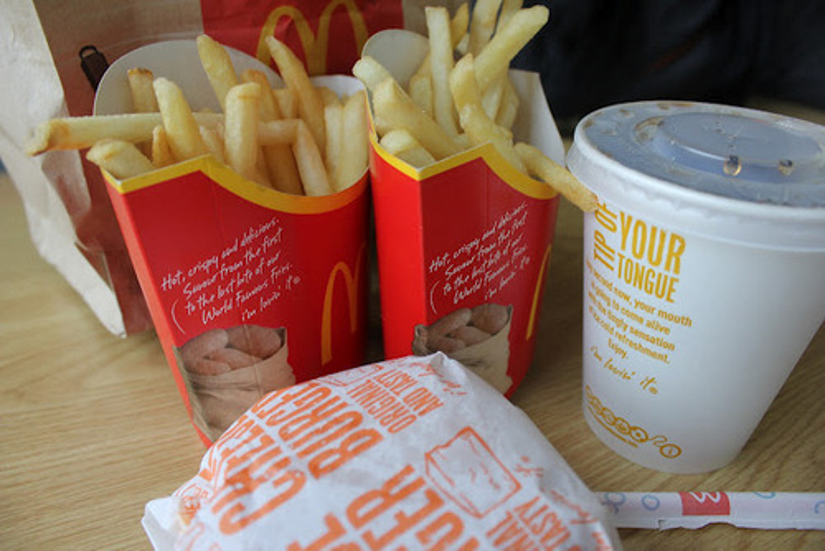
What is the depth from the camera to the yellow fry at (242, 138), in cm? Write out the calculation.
Edges: (245, 82), (246, 179)
Actual size across the view ≈ 3.6 cm
Size in the image = sqrt((246 - 245)^2 + (179 - 82)^2) = 97 px
Focal length ≈ 540 px
Distance from the camera = focal length * actual size / size in the image = 540 * 3.6 / 97 = 20.0 cm
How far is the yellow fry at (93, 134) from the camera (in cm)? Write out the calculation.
Edges: (30, 139), (161, 122)
Actual size across the view ≈ 4.6 cm
Size in the image = sqrt((161 - 30)^2 + (139 - 122)^2) = 132 px
Distance from the camera = focal length * actual size / size in the image = 540 * 4.6 / 132 = 18.8 cm
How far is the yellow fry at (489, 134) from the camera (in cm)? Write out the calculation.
Edges: (462, 108), (527, 173)
Actual size across the view ≈ 3.4 cm
Size in the image = sqrt((527 - 462)^2 + (173 - 108)^2) = 92 px
Distance from the camera = focal length * actual size / size in the image = 540 * 3.4 / 92 = 20.0 cm
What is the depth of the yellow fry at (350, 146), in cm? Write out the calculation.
Edges: (362, 90), (347, 188)
Actual size across the view ≈ 4.3 cm
Size in the image = sqrt((362 - 347)^2 + (188 - 90)^2) = 99 px
Distance from the camera = focal length * actual size / size in the image = 540 * 4.3 / 99 = 23.5 cm
